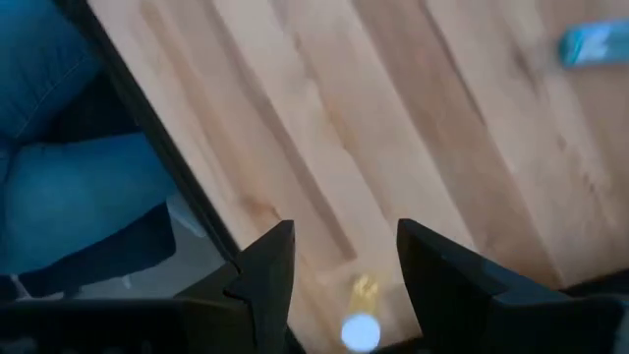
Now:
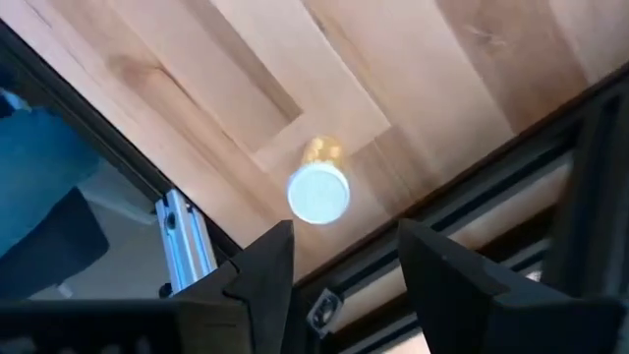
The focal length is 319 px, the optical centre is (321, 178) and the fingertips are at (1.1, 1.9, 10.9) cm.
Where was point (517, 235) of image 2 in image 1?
out of view
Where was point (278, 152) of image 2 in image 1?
[335, 278]
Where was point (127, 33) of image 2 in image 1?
[257, 186]
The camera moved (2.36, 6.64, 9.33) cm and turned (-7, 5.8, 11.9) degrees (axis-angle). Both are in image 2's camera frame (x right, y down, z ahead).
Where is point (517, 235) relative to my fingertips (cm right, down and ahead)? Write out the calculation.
Same point in image 1: out of view, so can't triangulate
Depth by eye ≈ 19.2 cm
Right of the camera = (x - centre x) * depth / focal length = (517 - 321) * 19.2 / 319 = 11.8 cm
Down from the camera = (y - centre y) * depth / focal length = (235 - 178) * 19.2 / 319 = 3.4 cm
Offset = (right, down, depth) - fingertips = (11.8, 3.4, 19.2) - (1.1, 1.9, 10.9) = (10.7, 1.5, 8.3) cm
Between the fingers? no
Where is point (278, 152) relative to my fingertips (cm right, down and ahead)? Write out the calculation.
Same point in image 1: (335, 278)
Lens distortion: small
Corrected for the turn = (335, 278) rotated by (7, -5.8, -11.9) degrees = (319, 235)
Parallax in y = 235 - 152 = 83 px
Pixels from centre = 235 - 178 = 57 px
Depth = (focal length * move down - pixels from centre * move ahead) / parallax = (319 * 6.64 - 57 * 9.33) / 83 = (2118.16 - 531.81) / 83 = 1586.35 / 83 = 19.1 cm
Right of the camera = (x - centre x) * depth / focal length = (278 - 321) * 19.1 / 319 = -2.6 cm
Down from the camera = (y - centre y) * depth / focal length = (152 - 178) * 19.1 / 319 = -1.6 cm
Offset = (right, down, depth) - fingertips = (-2.6, -1.6, 19.1) - (1.1, 1.9, 10.9) = (-3.7, -3.5, 8.2) cm
Between the fingers? no
